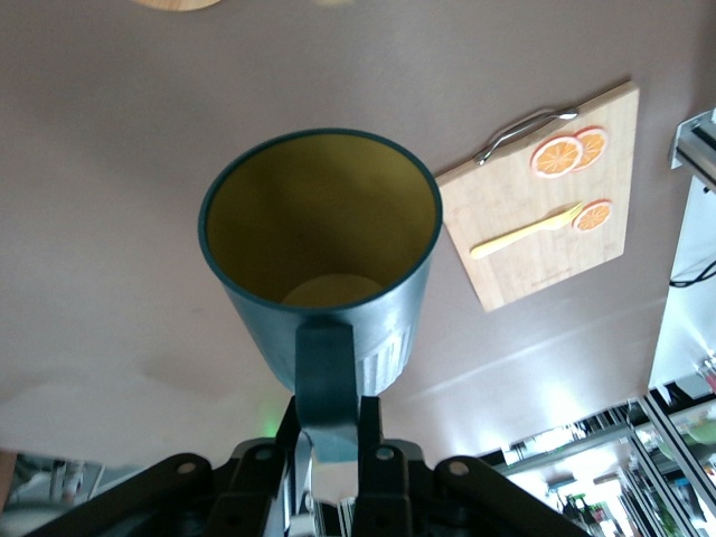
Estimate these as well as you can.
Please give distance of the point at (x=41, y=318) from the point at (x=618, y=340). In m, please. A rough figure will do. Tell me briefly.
roughly 1.13 m
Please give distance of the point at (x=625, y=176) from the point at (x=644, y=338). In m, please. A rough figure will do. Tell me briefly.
roughly 0.69 m
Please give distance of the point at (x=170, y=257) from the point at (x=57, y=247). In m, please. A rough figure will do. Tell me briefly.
roughly 0.11 m
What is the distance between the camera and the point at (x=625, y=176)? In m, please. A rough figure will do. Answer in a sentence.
I'd estimate 0.55 m.
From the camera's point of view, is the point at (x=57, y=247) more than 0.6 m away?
No.
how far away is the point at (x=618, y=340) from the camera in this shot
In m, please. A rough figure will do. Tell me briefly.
Estimated at 1.03 m.
